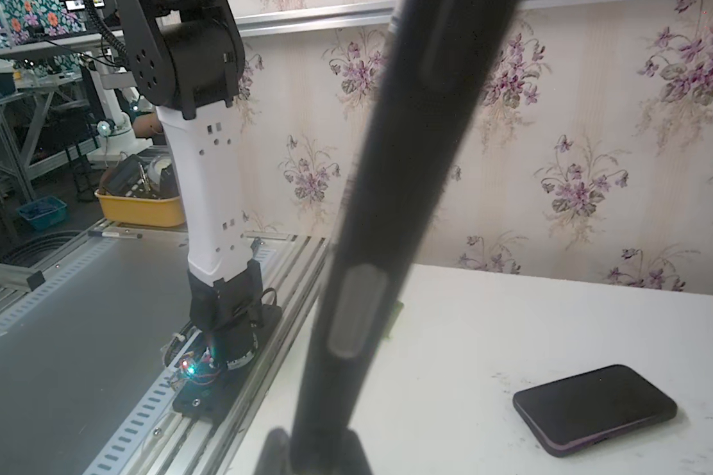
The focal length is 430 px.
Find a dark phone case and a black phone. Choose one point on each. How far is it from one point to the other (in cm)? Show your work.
Dark phone case: pixel (665, 410), depth ≈ 44.8 cm
Black phone: pixel (579, 410), depth ≈ 46.0 cm
Difference in the image plane ≈ 8.2 cm
Depth difference = 46.0 - 44.8 = 1.2 cm
Total distance = √(difference in the image plane² + depth difference²) = √(8.2² + 1.2²) = 8.3 cm
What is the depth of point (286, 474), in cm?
7.8
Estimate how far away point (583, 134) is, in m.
0.63
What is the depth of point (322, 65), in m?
0.72
